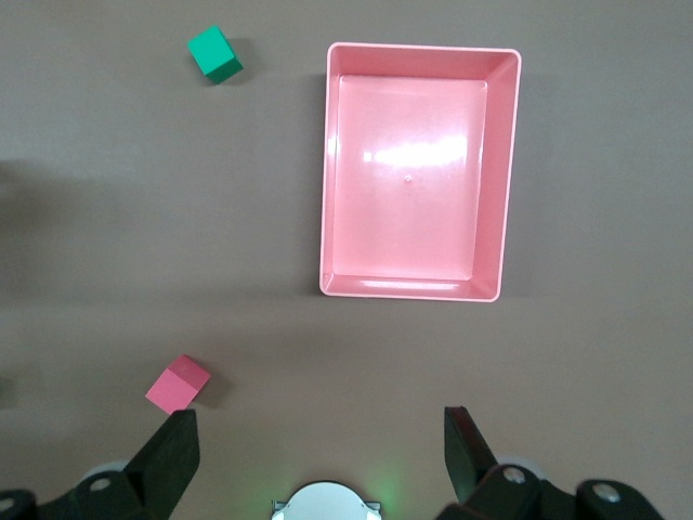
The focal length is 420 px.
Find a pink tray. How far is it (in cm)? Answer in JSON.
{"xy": [419, 119], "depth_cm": 62.3}
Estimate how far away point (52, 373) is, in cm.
69.2
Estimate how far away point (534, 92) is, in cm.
61.4
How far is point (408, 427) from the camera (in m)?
0.69
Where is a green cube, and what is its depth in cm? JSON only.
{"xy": [212, 53], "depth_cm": 56.8}
